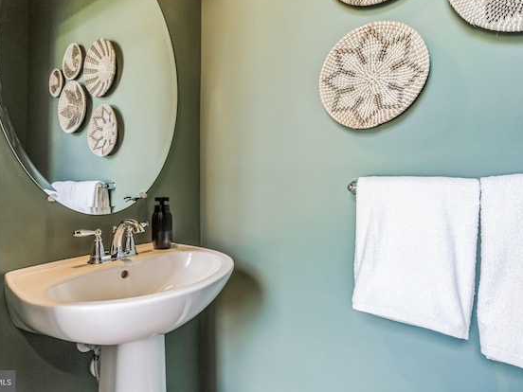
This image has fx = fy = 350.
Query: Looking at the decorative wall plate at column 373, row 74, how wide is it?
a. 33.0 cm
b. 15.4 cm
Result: a
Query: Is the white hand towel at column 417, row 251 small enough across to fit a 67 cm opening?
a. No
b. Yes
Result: b
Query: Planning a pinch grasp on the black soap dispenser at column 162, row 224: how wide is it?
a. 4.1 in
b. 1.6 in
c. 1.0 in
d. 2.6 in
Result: d
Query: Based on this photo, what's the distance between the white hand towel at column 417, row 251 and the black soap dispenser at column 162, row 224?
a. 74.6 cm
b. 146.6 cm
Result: a
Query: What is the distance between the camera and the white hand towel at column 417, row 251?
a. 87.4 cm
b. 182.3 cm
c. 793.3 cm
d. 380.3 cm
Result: a
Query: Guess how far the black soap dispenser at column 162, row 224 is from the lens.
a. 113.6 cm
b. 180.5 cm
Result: a
